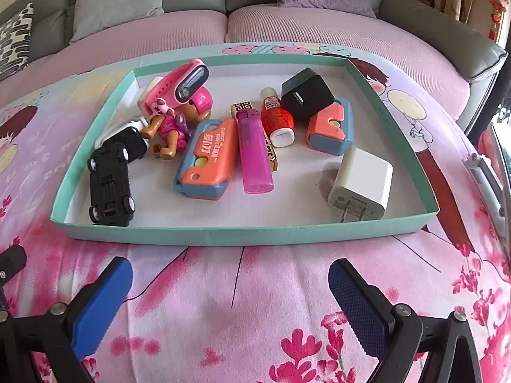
Query: Scanning the photo from right to left, which object comes up first: the black toy car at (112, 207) or the purple lighter?
Result: The purple lighter.
Query: Suppose a gust pushed the white plug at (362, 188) rightward in the camera's view. Would that bring it nearer to the black toy car side to side?
Result: No.
Query: To start with the leftmost of the two items in the image, which should the arm pick up, the white plug or the purple lighter?
Result: The purple lighter.
